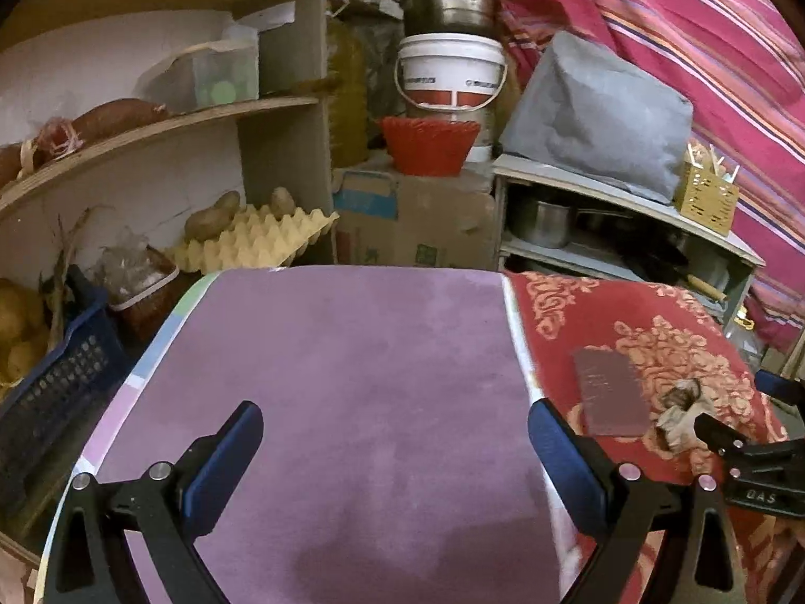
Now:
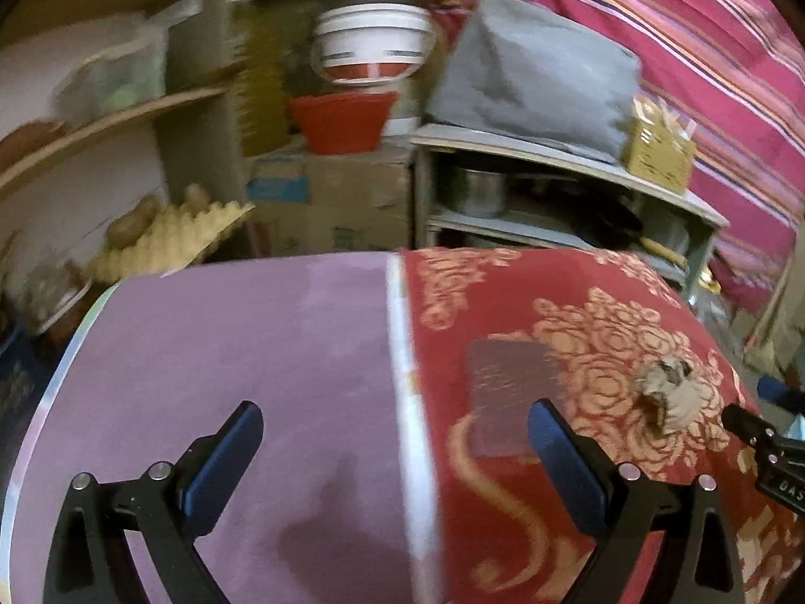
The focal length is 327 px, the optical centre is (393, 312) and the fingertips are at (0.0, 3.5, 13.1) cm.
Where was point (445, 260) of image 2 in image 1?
[545, 283]
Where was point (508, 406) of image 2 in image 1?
[608, 399]
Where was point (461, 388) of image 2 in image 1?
[571, 385]
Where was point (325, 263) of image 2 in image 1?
[445, 276]
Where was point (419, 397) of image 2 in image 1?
[542, 390]
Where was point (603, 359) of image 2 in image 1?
[666, 371]
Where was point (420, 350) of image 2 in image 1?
[537, 354]
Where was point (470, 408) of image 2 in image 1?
[581, 399]
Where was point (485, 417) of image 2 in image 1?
[593, 405]
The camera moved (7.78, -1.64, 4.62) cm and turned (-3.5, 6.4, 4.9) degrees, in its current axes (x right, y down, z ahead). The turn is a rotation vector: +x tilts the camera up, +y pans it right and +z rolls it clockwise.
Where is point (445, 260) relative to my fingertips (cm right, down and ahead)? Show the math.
Match in image 1: (545, 283)
Lens distortion: too large to triangulate
Depth by eye ~ 30.3 cm
Right of the camera ~ 5.0 cm
Down from the camera ~ -5.0 cm
From the fingertips = (right, down, depth) - fingertips = (5.0, -5.0, 30.3) - (0.0, 3.5, 13.1) = (5.0, -8.5, 17.2) cm
Would closing now pinch that exact spot? no
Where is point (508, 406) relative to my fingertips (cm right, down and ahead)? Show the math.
Match in image 1: (608, 399)
Lens distortion: too large to triangulate
Depth by eye ~ 18.2 cm
Right of the camera ~ 6.9 cm
Down from the camera ~ 5.7 cm
From the fingertips = (right, down, depth) - fingertips = (6.9, 5.7, 18.2) - (0.0, 3.5, 13.1) = (6.9, 2.2, 5.1) cm
Would closing now pinch that exact spot? no
